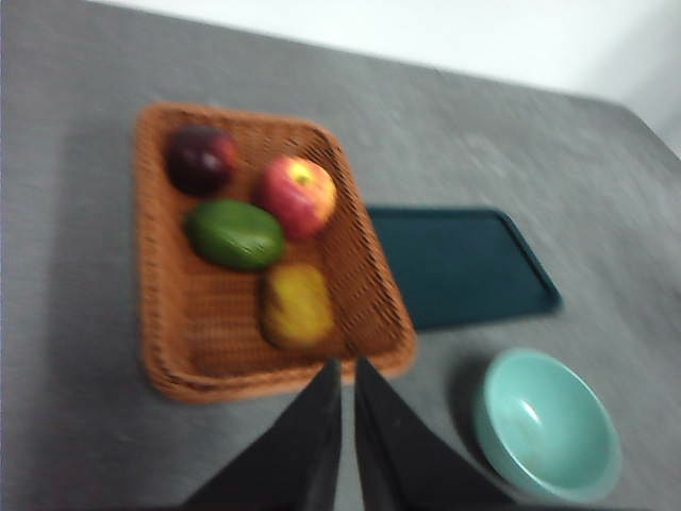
If you guide a person sharing the camera's view toward the black tray at [459, 266] by clock directions, with 12 straight ahead, is it closer to 9 o'clock or 3 o'clock?
Answer: 3 o'clock
Suppose two copies of the black tray at [459, 266] slid sideways at the same speed in opposite directions. Which way, right or left, is the one that exits the photo first going?
Answer: Right
